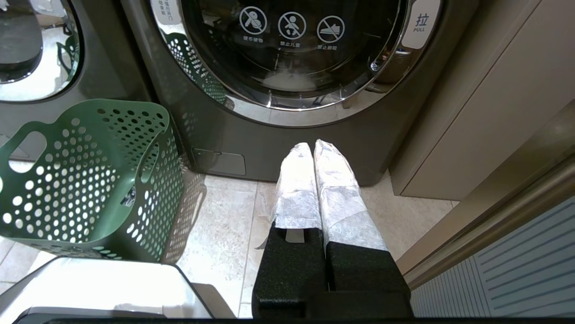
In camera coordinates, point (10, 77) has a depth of 69.0 cm.
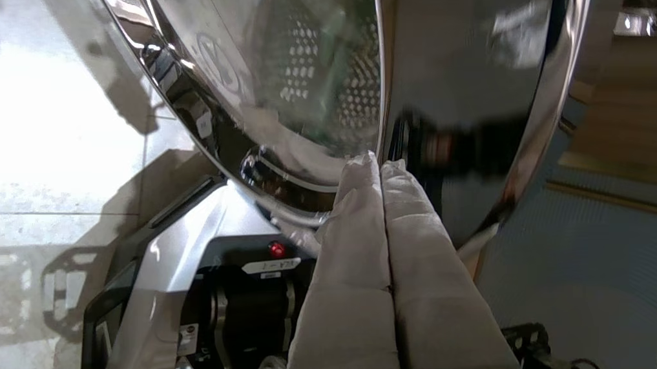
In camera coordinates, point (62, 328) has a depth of 82.9 cm.
